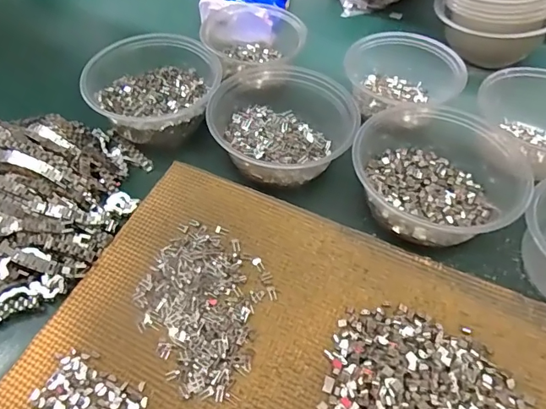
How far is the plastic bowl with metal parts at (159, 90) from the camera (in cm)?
48.6
